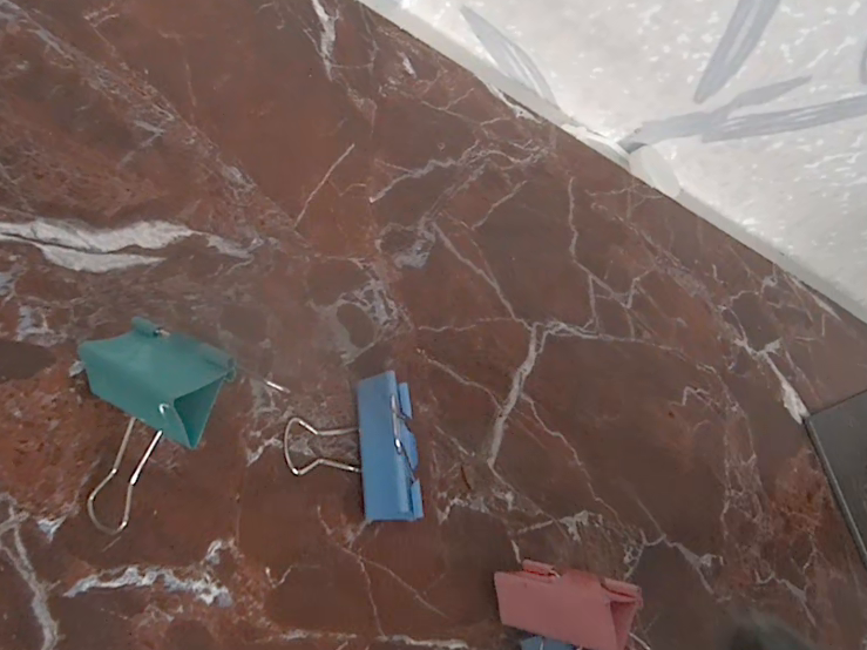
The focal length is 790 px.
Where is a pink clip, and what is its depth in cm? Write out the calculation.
Location: (562, 601)
Opposite edges: (494, 584), (635, 624)
Span in the image = √((635 - 494)² + (624 - 584)²) = 147 px
Real span ≈ 5.4 cm
Distance from the camera = focal length · real span / span in the image = 790 · 5.4 / 147 = 29.0 cm
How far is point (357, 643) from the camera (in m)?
0.286
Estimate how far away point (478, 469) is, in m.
0.348
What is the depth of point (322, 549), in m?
0.292
